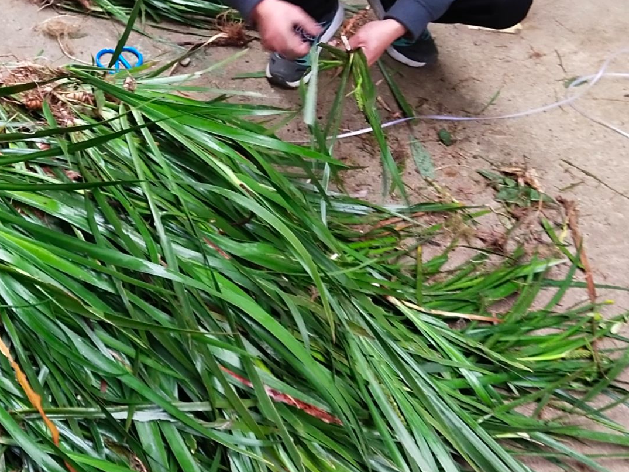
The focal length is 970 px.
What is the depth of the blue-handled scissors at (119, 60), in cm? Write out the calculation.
Edges: (93, 59), (144, 58)
Real span across the view ≈ 11.9 cm
Apparent span = √((144 − 93)² + (59 − 58)²) = 51 px
Depth = focal length × real span / apparent span = 970 × 11.9 / 51 = 226.3 cm
